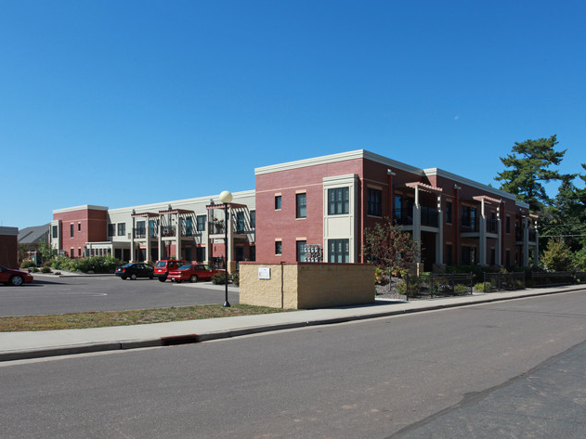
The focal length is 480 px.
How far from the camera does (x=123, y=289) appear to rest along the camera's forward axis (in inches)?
1074

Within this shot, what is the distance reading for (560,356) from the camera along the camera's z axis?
9138 millimetres

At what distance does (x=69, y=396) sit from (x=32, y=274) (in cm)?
4560

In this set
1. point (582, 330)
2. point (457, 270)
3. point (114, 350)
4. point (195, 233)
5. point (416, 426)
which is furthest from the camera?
point (195, 233)

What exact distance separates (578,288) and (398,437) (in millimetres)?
34880

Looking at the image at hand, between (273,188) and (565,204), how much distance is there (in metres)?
50.5

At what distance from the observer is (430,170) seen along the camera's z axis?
3645 centimetres

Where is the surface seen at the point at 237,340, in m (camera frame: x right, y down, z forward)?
(-1.33, 2.87, 11.45)

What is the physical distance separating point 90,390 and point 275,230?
28791 mm

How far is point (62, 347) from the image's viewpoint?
375 inches

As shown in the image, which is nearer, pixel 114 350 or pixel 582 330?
pixel 114 350

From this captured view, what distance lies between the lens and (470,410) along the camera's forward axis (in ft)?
19.1

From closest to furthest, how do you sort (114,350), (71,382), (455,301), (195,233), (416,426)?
1. (416,426)
2. (71,382)
3. (114,350)
4. (455,301)
5. (195,233)

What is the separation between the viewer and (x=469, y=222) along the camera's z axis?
41.3m

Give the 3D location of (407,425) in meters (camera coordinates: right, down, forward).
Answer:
(1.25, 2.25, 5.26)

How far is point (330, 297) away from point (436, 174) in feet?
70.0

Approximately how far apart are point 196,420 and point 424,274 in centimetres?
2687

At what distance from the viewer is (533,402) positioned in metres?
6.20

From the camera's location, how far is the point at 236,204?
44339mm

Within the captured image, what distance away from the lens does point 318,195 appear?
108ft

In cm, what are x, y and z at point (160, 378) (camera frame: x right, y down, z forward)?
(-205, 246, 744)

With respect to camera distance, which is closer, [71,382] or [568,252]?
[71,382]

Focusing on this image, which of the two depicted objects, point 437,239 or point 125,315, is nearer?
point 125,315
